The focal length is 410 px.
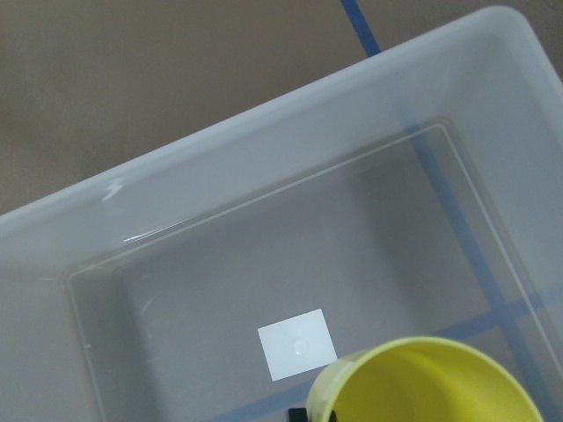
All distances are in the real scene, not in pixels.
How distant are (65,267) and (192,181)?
13.1 centimetres

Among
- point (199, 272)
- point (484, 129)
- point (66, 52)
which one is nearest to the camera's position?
point (484, 129)

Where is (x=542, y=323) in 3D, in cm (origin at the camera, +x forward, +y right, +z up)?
(25.0, 16.0, -6.8)

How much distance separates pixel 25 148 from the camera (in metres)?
0.32

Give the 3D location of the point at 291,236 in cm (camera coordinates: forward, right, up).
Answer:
(28.1, 0.7, -1.6)

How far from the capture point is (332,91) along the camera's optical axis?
19.9 centimetres

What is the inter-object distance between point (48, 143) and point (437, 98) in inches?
11.32

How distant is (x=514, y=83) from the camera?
19.8 cm

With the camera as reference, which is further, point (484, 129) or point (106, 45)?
point (106, 45)

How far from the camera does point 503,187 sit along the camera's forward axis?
0.25 meters

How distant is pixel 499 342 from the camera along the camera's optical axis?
252mm

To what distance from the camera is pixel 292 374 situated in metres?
0.27

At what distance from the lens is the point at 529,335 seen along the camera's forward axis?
9.87 inches

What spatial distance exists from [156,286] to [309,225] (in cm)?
11.6

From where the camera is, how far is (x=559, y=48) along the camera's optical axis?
0.907 feet

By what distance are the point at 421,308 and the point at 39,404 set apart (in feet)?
0.79

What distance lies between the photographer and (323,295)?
0.27 m

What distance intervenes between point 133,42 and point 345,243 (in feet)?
0.75

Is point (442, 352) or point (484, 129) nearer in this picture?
point (442, 352)

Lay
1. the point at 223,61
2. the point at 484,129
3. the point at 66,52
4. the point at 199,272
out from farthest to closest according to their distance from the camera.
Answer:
1. the point at 66,52
2. the point at 223,61
3. the point at 199,272
4. the point at 484,129

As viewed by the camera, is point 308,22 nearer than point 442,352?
No

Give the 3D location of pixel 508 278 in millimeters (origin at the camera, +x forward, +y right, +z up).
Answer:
(258, 143, -41)

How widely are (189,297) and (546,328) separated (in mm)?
229
